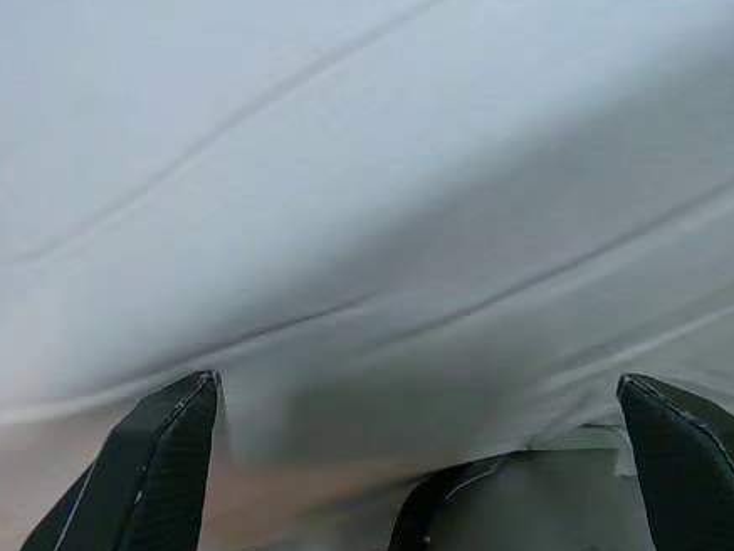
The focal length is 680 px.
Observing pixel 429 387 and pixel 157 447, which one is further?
pixel 429 387

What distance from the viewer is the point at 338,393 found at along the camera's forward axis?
120mm

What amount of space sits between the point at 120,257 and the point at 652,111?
7.3 centimetres

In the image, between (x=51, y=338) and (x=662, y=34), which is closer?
(x=662, y=34)

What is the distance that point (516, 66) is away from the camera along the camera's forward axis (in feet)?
0.261

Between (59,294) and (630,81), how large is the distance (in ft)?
0.277

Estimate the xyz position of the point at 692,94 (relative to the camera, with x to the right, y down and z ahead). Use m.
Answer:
(0.038, -0.021, 0.080)

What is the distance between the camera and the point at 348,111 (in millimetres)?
84

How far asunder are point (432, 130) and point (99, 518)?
2.31 inches

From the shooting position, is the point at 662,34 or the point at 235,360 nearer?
the point at 662,34

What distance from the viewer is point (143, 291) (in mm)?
99

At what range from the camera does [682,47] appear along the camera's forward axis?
0.076m

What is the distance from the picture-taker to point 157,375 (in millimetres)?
106

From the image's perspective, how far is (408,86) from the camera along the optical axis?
82 mm

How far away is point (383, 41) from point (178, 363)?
2.26 inches

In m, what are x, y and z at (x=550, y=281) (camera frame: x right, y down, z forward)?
(0.027, 0.001, 0.101)

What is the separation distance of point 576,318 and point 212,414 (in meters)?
0.060

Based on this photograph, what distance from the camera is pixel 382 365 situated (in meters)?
0.113

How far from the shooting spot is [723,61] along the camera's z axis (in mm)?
77

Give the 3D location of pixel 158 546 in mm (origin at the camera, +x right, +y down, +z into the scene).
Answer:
(-25, 33, 80)

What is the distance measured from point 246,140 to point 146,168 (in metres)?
0.015
